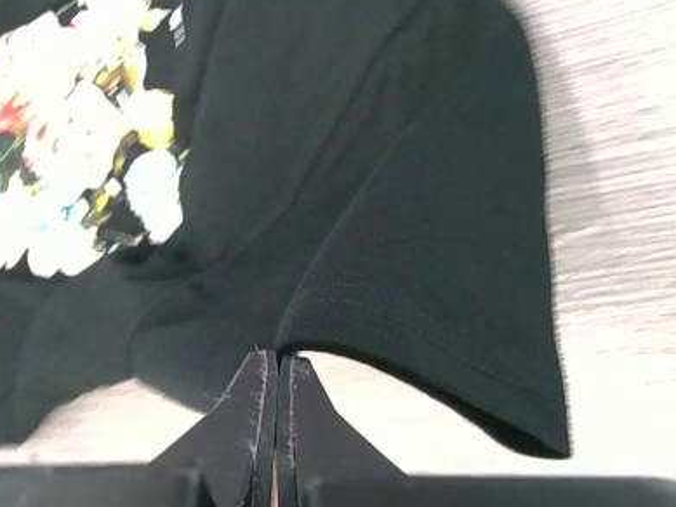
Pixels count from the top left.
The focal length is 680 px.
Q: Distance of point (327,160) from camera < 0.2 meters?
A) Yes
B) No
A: B
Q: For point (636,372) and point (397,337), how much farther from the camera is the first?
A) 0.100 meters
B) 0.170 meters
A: A
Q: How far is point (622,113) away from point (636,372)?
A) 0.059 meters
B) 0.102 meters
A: B
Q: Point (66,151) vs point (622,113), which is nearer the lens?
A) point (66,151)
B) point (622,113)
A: B
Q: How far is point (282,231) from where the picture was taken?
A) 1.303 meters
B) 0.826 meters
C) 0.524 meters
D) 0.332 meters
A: D
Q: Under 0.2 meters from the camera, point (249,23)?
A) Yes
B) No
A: B
